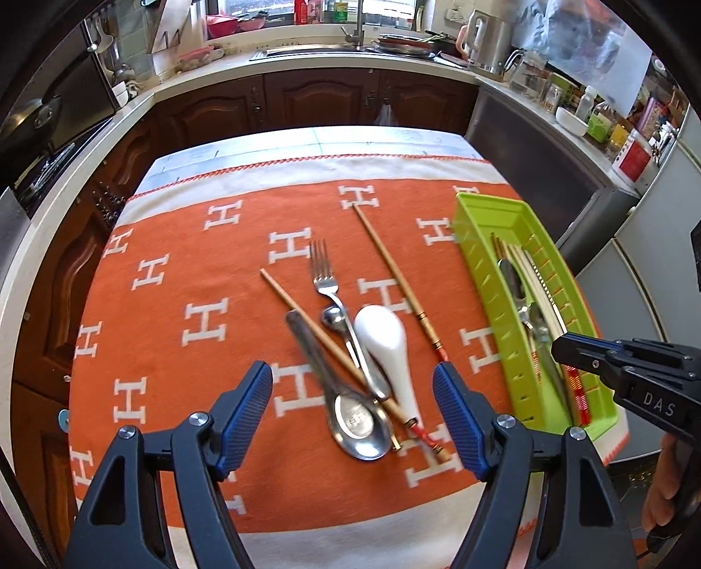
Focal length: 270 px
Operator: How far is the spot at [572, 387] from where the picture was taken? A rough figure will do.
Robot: 20 centimetres
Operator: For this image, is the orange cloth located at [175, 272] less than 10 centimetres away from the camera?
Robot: no
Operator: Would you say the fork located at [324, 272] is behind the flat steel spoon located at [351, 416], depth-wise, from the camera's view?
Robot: yes
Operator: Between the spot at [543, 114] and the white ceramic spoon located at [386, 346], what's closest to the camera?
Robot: the white ceramic spoon located at [386, 346]
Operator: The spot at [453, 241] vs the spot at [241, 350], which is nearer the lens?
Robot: the spot at [241, 350]
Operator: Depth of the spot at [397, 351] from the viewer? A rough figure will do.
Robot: 21 centimetres
